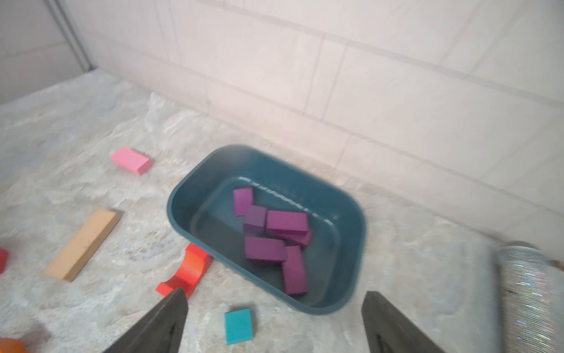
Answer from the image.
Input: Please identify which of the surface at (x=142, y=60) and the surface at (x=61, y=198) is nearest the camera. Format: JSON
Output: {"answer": "surface at (x=61, y=198)"}
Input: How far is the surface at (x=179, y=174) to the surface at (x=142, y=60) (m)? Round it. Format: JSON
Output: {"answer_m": 0.30}
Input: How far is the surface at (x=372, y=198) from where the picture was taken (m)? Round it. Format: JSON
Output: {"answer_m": 0.37}
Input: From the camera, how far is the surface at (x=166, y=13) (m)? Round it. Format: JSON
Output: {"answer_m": 0.36}
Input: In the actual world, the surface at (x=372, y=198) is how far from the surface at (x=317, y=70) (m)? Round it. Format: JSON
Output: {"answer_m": 0.23}
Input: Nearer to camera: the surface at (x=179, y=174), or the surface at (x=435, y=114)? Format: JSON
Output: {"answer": "surface at (x=435, y=114)"}
